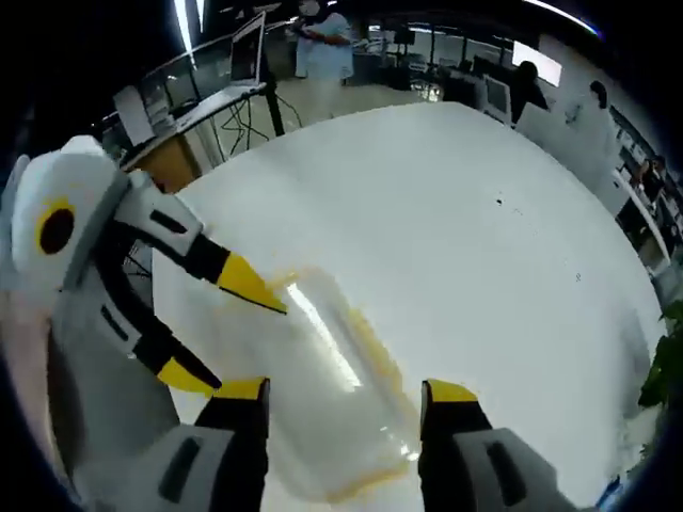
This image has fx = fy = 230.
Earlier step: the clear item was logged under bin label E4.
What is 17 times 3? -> 17 times 3 is 51.
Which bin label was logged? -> Bin label E4
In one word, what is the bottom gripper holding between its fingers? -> Nothing
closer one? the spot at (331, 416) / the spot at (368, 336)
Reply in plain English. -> Looking at the spot at (331, 416) and the spot at (368, 336), the camera sits closer to the spot at (331, 416).
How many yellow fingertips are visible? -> There are four yellow fingertips visible.
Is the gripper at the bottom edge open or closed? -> Open
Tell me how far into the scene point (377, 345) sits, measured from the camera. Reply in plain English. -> In this image, the depth of point (377, 345) is roughly 8.6 inches.
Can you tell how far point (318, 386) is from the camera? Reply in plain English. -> In camera coordinates, point (318, 386) has a depth of 7.9 inches.
